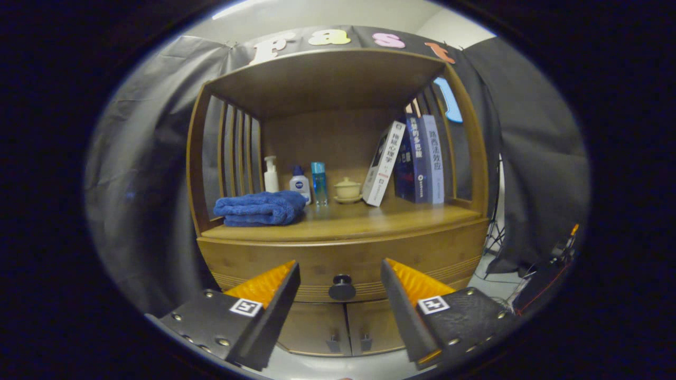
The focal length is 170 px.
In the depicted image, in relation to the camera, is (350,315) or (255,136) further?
(255,136)

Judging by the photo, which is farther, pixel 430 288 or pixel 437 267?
pixel 437 267

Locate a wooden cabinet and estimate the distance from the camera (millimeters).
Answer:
(338, 211), 409 millimeters

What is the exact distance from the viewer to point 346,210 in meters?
0.408

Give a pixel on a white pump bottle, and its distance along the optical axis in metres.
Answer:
(271, 174), 0.514 metres

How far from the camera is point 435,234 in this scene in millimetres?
235

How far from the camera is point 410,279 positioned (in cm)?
10.2

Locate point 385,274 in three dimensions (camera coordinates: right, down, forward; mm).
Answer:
(36, 73, 127)

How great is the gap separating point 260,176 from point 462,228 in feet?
1.952

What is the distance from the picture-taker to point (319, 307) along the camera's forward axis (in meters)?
0.253

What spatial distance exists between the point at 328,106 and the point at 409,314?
2.050ft

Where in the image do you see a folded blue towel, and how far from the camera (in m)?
[260, 208], 0.295 m

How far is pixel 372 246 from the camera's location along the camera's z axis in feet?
0.775

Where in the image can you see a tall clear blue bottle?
(319, 182)

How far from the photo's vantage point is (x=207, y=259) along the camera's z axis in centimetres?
23.9

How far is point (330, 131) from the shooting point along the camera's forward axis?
57.2cm

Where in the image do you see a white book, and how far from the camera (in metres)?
(384, 162), 0.411 metres

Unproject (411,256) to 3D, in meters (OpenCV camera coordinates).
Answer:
(0.109, 0.107, 0.242)

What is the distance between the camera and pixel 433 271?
250mm

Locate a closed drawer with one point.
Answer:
[296,258]

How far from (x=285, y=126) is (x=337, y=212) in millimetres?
427

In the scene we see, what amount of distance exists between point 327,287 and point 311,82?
517 millimetres

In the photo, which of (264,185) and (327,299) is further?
(264,185)
